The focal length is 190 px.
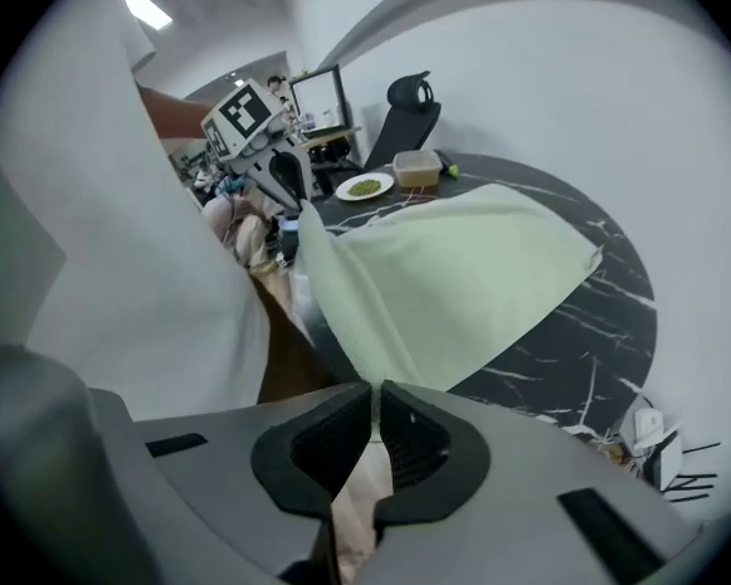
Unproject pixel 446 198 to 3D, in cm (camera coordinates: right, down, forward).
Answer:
(18.2, -21.5, 38.4)

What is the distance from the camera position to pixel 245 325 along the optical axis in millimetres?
186

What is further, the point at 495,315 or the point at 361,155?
the point at 361,155

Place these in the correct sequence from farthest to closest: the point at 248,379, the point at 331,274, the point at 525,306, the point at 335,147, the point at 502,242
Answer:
the point at 335,147
the point at 502,242
the point at 525,306
the point at 248,379
the point at 331,274

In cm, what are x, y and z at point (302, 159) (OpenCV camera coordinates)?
(-10.1, -20.9, 25.6)

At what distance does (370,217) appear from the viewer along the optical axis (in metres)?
0.39

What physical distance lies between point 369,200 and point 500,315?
0.38 metres

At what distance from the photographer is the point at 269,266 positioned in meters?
1.47

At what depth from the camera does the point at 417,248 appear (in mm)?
297

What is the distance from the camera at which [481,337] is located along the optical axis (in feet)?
0.65

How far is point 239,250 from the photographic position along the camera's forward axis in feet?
4.36

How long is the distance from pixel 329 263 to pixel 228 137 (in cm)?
20.8

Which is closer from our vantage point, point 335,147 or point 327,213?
point 327,213

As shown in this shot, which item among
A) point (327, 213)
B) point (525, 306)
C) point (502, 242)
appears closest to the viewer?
point (525, 306)

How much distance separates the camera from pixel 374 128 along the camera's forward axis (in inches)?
59.33

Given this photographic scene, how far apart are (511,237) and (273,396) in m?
0.42

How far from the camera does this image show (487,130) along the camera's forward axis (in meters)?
0.60

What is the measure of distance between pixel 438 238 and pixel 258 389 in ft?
1.09

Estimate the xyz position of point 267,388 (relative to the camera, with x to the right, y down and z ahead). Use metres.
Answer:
(-0.111, 0.107, 0.189)

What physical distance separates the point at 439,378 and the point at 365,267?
18.7 centimetres

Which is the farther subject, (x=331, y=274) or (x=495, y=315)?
(x=495, y=315)

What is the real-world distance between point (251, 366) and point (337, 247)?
23.3 centimetres

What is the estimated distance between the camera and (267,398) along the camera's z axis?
184 millimetres
